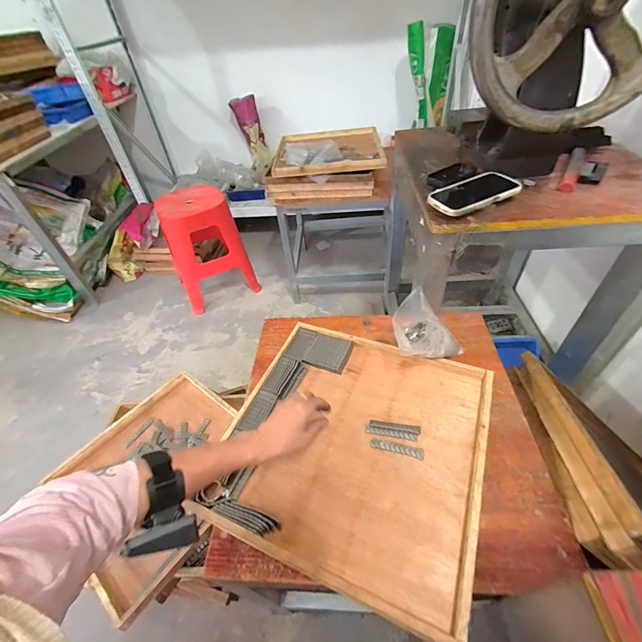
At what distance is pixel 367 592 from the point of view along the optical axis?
0.399 meters

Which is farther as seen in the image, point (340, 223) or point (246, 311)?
point (340, 223)

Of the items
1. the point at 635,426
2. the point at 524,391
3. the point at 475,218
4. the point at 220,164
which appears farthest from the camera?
the point at 220,164

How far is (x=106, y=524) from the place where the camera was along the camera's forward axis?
0.304 m

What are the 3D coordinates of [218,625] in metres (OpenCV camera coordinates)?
(-0.248, 0.738, 0.799)

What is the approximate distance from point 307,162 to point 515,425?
104.4cm

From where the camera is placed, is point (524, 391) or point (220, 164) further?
point (220, 164)

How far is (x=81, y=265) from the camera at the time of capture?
1.666 metres

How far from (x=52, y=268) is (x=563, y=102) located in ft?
6.663

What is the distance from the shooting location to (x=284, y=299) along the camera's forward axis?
5.506 feet

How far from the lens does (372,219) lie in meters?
1.835

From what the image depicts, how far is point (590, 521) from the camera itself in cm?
43.0

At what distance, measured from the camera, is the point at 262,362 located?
2.287 ft

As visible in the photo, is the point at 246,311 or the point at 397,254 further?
the point at 246,311

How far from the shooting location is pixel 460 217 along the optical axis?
2.024 feet

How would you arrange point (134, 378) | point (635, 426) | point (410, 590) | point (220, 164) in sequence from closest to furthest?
point (410, 590) < point (635, 426) < point (134, 378) < point (220, 164)

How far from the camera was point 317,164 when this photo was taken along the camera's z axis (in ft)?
3.788

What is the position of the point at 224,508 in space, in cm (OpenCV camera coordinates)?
(-14.2, 27.6, 48.6)

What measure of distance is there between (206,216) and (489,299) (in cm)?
125.4

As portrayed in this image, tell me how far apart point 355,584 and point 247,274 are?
54.39 inches

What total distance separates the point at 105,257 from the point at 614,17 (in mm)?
2042

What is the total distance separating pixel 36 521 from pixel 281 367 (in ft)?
1.418

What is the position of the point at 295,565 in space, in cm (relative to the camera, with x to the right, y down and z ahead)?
(-3.4, 31.9, 43.1)
